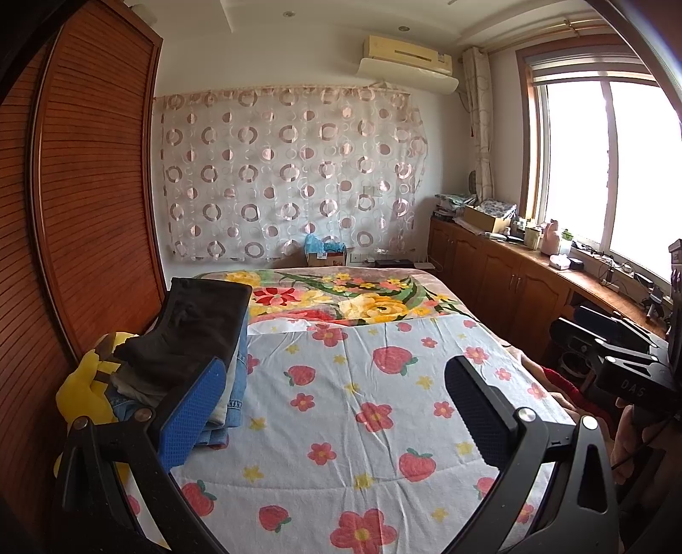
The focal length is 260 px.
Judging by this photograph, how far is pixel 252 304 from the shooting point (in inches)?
45.23

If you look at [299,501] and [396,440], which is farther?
[396,440]

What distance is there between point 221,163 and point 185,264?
0.911 m

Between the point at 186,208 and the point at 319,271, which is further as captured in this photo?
the point at 186,208

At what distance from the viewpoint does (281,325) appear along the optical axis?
0.862 metres

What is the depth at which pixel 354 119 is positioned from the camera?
5.792ft

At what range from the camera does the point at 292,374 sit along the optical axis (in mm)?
409

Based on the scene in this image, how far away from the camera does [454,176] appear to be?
2061mm

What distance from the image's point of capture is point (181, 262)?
2.013 metres

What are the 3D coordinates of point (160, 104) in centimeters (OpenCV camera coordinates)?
(-142.9, -150.0, 140.5)

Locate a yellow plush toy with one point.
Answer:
(85, 384)

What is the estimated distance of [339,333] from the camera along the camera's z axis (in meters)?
0.517

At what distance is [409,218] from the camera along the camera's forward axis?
214.3cm

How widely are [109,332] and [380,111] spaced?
223.8cm

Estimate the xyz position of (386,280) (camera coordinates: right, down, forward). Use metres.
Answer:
(0.289, -0.036, 1.437)

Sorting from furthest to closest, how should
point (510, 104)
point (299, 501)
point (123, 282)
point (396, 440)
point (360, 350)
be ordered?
point (510, 104) > point (123, 282) > point (360, 350) > point (396, 440) > point (299, 501)

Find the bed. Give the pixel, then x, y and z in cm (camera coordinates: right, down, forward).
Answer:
[367,409], at (4.7, 17.5, 34.8)

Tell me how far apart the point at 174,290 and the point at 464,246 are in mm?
1899

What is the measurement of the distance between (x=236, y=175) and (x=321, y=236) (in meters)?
0.851
